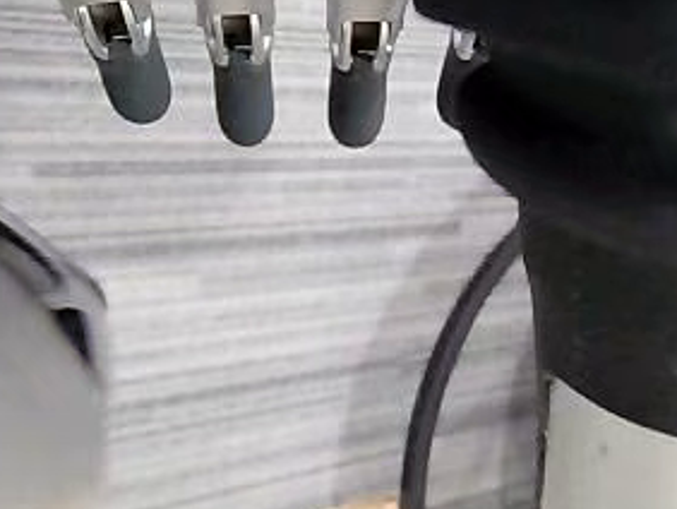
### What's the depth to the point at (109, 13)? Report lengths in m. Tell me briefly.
Estimated at 0.140 meters.

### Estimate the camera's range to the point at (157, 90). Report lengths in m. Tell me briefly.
0.172 meters from the camera.

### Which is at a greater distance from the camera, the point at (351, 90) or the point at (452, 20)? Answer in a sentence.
I think the point at (351, 90).

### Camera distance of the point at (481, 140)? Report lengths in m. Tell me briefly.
Somewhere near 0.066 meters.

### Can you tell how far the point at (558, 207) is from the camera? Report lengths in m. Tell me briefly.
Maybe 0.059 meters.

